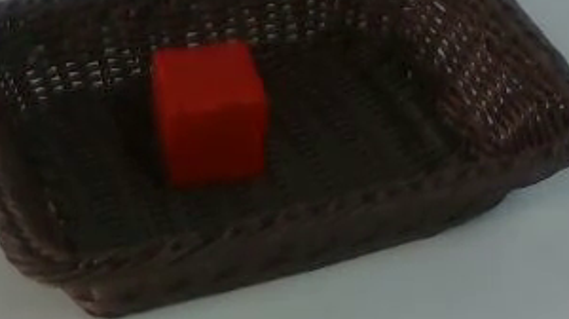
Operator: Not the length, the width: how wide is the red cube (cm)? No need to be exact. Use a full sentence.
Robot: A gripper closing on the red cube needs an opening of about 6 centimetres.
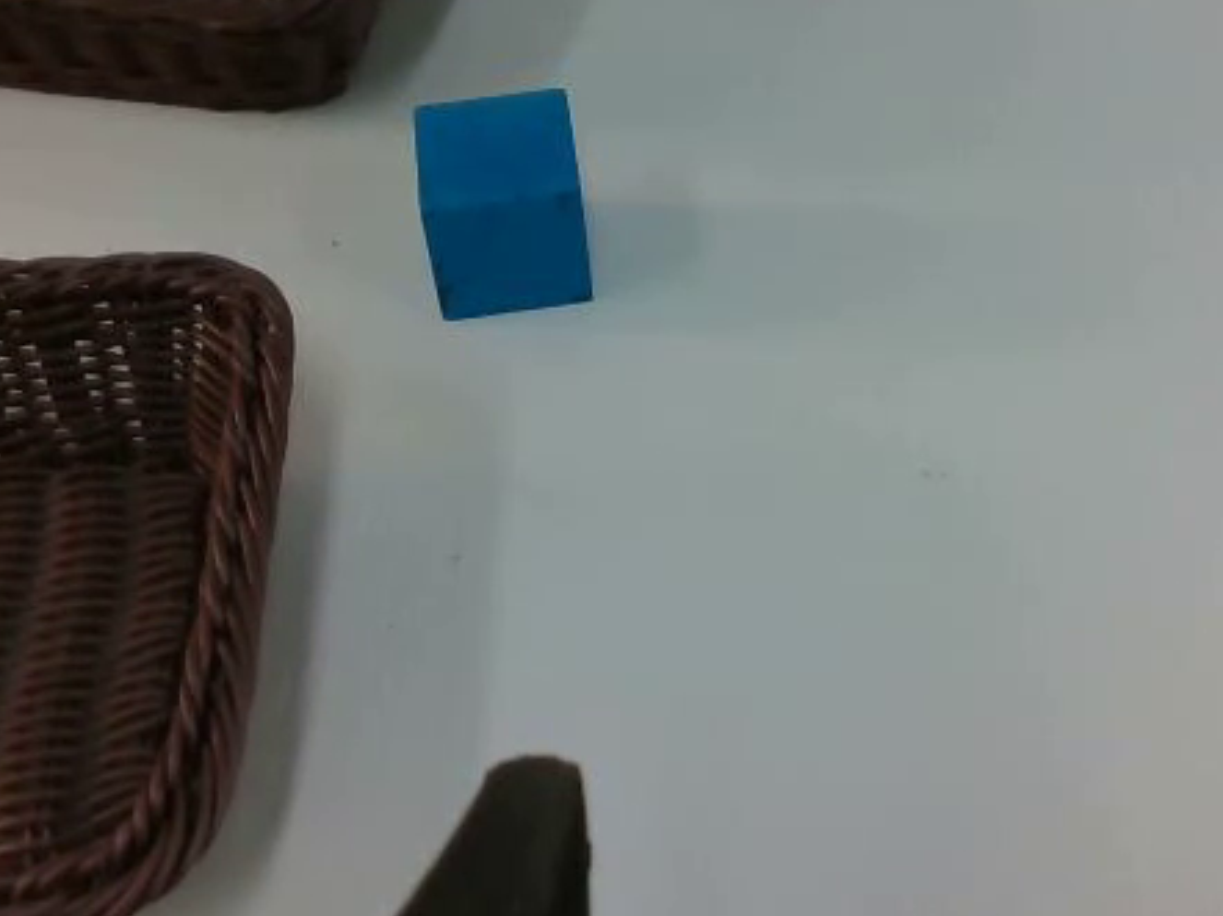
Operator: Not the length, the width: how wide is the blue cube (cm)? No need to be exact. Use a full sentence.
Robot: A gripper closing on the blue cube needs an opening of about 5 centimetres.
